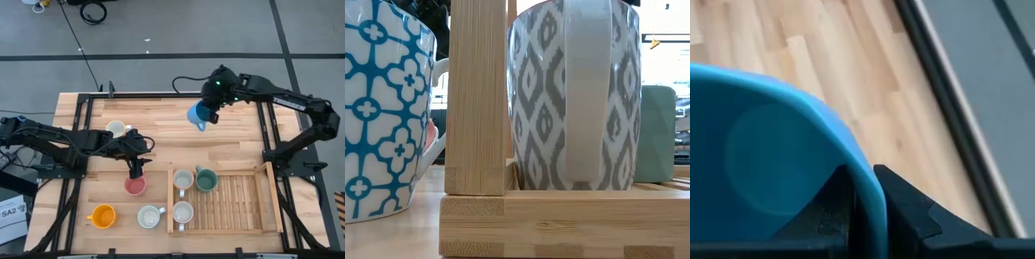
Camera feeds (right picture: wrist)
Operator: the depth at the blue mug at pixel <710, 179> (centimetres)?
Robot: Close to 14.0 centimetres.
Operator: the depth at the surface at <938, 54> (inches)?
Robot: It's 15.3 inches away.
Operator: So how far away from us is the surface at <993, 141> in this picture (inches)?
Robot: I'd estimate 53.5 inches.
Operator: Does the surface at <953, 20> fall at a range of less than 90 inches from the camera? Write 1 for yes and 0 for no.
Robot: 1
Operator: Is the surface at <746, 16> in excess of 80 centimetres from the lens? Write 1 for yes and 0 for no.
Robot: 0
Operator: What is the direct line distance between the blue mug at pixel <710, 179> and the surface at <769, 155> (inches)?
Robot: Estimated: 1.2 inches.
